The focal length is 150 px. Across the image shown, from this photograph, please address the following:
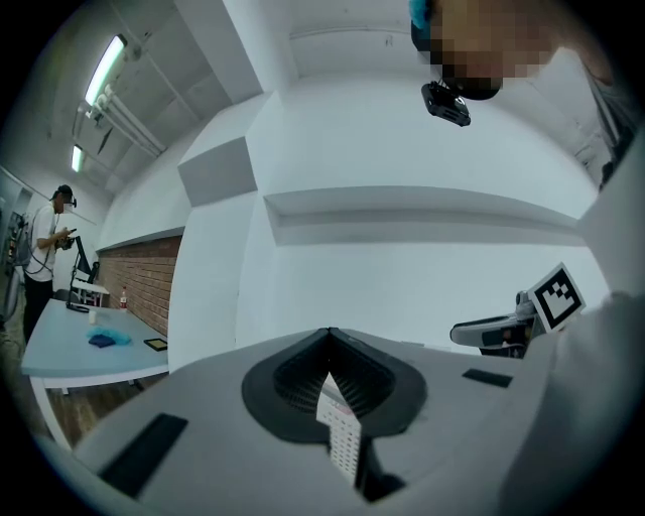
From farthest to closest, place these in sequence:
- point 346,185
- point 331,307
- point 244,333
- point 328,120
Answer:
point 328,120, point 331,307, point 346,185, point 244,333

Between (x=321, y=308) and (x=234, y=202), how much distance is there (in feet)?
1.72

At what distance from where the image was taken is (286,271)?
607 mm

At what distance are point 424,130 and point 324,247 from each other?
738mm

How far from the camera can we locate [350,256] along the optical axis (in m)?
0.58

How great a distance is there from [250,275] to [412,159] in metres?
0.72

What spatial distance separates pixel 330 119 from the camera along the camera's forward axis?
620 mm

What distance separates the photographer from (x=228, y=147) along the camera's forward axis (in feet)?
1.37

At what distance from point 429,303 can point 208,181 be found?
98.7 centimetres

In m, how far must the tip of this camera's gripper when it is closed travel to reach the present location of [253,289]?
0.43

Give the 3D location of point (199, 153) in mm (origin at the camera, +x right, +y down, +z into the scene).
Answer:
(-501, -409, 433)

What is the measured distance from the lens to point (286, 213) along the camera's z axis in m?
0.65

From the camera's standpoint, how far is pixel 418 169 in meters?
0.46

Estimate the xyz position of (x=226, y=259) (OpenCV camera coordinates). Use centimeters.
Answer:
(-32.1, 1.0, 44.5)

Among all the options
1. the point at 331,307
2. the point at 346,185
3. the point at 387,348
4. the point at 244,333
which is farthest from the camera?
the point at 331,307

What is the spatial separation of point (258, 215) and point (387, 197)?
47.3cm

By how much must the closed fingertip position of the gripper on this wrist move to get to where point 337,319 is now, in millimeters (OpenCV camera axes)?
(36, 178, 417)

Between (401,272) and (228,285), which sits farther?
(401,272)

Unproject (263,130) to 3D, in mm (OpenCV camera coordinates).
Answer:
(-249, -510, 488)

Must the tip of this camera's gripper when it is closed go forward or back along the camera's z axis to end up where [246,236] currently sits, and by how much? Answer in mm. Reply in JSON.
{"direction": "forward", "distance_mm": 344}

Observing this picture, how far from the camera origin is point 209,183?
0.50 m

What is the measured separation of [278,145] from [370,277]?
2.335 feet

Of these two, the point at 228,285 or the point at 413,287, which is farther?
the point at 413,287

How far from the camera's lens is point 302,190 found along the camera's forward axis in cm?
51.0

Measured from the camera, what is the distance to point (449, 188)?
1.391 ft

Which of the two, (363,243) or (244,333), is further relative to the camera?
(363,243)

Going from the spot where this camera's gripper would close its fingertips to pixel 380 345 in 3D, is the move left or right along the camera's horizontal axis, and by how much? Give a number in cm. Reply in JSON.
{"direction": "right", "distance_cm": 2.4}
